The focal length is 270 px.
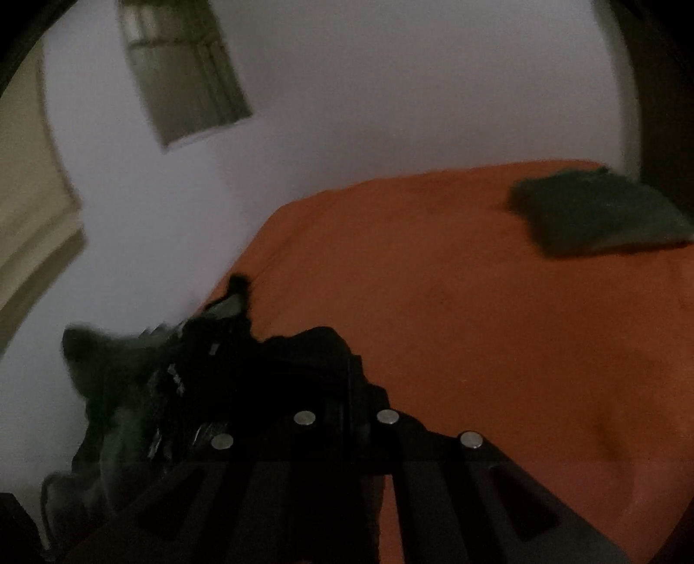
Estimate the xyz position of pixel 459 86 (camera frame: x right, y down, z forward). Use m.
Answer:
(0.438, -0.800, 0.744)

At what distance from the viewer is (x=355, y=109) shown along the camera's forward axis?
91.6cm

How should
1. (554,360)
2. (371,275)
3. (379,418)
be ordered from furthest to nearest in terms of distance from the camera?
(371,275) → (554,360) → (379,418)

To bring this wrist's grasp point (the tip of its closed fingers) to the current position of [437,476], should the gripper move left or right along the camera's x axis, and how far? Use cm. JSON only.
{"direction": "right", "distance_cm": 2.2}

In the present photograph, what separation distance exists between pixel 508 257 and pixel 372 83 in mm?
901

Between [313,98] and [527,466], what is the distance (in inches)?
49.93

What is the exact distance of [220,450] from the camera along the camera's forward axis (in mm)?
61

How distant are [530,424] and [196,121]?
3.739 ft

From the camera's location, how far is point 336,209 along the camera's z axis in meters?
0.77

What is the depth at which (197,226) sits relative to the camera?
0.74 m

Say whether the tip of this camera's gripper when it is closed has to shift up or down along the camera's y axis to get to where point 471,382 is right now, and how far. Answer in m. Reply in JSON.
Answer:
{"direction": "down", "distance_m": 0.067}

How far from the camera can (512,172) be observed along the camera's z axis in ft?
2.06

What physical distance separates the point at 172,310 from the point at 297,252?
40.6 cm

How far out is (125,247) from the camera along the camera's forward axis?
20.14 inches

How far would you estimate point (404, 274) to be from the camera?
45.6cm

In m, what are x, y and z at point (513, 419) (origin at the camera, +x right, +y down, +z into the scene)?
(0.174, 0.133, 0.217)

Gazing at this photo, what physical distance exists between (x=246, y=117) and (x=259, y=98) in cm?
13.0

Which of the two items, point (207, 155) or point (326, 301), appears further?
point (207, 155)

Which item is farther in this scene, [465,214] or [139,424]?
[465,214]

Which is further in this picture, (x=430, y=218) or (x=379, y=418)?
(x=430, y=218)

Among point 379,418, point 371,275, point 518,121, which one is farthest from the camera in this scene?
point 518,121

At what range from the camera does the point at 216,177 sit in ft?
2.62

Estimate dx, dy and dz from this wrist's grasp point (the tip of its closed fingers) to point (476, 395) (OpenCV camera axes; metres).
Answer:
(0.142, 0.078, 0.126)

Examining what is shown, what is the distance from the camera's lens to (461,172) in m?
0.70

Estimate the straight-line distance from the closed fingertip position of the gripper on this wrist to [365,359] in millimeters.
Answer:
221

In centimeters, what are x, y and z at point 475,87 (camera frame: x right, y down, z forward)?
(50.1, -79.6, 72.4)

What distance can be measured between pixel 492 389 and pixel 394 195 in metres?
0.61
